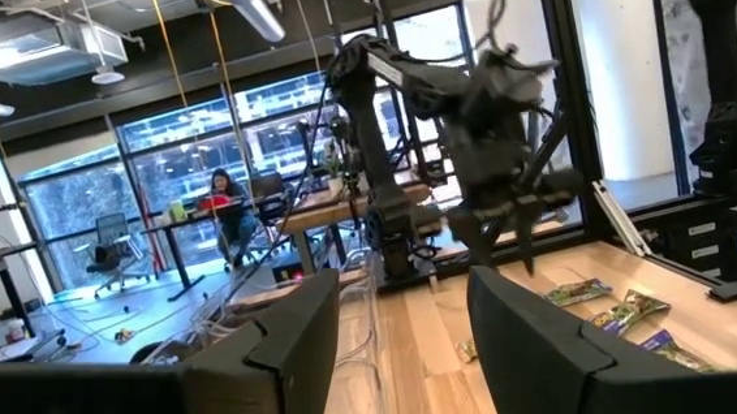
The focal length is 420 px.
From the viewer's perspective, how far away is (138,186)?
440.1cm

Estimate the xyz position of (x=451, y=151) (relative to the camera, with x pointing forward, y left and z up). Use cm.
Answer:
(49.2, -9.6, 6.4)

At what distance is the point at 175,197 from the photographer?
440.2cm

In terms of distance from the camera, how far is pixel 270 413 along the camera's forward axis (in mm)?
54

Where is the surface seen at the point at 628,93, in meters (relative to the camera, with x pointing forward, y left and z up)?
(3.245, -2.004, 0.878)

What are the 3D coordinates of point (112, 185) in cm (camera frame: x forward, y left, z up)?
(443.0, 270.7, 22.7)

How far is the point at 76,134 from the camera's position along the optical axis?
4.369m

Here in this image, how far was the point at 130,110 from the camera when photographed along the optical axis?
431.7 cm

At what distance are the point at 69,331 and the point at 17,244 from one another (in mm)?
958

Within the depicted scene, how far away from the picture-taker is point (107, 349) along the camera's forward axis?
302.7 cm

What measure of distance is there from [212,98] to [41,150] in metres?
1.926

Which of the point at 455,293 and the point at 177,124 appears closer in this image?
the point at 455,293

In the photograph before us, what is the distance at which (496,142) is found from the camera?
454mm

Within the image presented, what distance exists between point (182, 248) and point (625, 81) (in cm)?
420.7

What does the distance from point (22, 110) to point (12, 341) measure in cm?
235.4

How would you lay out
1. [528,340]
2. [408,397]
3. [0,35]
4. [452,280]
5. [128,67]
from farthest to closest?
[128,67] → [0,35] → [452,280] → [408,397] → [528,340]

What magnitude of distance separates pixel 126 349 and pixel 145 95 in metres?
2.611

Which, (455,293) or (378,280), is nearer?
(455,293)

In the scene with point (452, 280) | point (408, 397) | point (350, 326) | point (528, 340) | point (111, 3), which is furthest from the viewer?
point (111, 3)

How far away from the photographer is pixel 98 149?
4.386 metres

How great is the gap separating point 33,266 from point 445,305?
17.084 feet

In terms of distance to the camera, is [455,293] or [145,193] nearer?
[455,293]

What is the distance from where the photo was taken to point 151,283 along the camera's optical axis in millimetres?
4613
